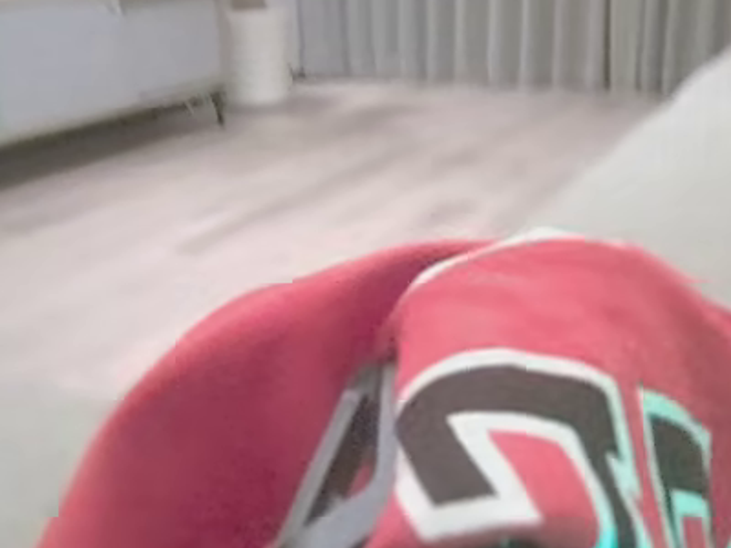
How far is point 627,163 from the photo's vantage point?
1043mm

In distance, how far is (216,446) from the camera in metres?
0.101

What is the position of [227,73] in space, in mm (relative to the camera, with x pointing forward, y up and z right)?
(3491, 758, -522)

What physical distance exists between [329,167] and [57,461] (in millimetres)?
2234

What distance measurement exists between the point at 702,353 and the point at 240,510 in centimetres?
5.7

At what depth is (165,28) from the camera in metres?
3.008

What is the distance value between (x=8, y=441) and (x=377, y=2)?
12.531 ft

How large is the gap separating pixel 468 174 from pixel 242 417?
242.9 cm

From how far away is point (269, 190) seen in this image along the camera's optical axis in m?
2.403

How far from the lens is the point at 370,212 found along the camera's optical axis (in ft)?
7.176

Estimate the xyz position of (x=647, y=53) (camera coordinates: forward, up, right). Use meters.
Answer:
(3.601, 0.883, 1.134)

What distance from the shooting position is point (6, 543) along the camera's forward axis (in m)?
0.388

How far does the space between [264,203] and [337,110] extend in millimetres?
1271

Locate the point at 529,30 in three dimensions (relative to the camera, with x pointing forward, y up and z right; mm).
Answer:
(3792, 1021, 687)

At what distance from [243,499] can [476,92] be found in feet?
12.370

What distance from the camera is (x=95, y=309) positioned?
1672 millimetres

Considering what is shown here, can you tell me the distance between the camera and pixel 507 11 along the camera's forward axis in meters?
3.810

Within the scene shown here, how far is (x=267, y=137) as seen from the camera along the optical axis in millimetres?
3062
